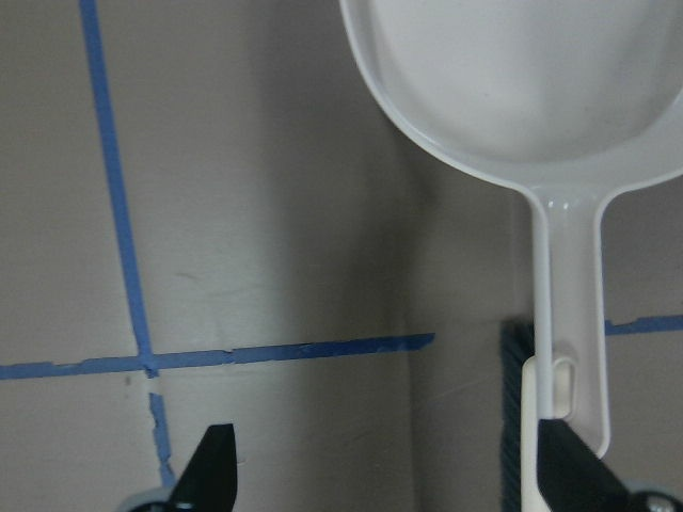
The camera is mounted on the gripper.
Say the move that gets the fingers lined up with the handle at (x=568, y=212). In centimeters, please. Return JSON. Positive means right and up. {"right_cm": 10.5, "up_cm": 6.9}
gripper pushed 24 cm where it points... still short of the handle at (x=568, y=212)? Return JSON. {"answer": false}
